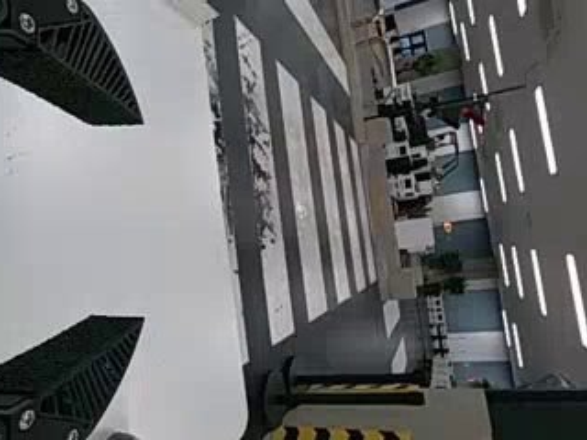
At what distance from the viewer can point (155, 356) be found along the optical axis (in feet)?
1.680

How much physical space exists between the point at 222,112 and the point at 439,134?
415.07 inches

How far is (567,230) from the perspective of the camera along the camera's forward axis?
5548mm

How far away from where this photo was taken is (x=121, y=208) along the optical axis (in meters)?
0.499

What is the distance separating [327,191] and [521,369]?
32.186 feet

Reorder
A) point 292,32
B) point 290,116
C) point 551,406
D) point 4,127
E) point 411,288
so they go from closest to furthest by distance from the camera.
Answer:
point 4,127 → point 551,406 → point 290,116 → point 292,32 → point 411,288

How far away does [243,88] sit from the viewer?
106.31 inches

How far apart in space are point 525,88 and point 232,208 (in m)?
6.282

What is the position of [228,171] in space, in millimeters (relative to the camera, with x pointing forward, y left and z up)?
(2344, 387, 288)

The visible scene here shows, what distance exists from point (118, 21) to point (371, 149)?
7.151 meters

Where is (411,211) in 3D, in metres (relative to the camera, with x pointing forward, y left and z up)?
(9.952, -2.914, 0.206)

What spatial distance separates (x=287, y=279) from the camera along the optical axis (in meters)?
2.933

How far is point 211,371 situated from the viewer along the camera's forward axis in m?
0.622

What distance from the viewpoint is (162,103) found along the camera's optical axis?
60.5 cm

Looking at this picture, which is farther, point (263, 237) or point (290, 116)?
point (290, 116)

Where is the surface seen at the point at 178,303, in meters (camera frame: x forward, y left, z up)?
(0.572, 0.167, -0.121)

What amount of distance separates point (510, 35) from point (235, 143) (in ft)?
21.736

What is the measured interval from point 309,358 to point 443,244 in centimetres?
1258.3

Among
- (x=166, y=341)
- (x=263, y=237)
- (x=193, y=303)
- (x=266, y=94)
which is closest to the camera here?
(x=166, y=341)

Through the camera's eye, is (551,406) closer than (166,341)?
No

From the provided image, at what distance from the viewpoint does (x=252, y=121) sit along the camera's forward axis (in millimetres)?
2775

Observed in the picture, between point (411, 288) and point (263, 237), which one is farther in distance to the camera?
point (411, 288)

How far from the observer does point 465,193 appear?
14436 mm
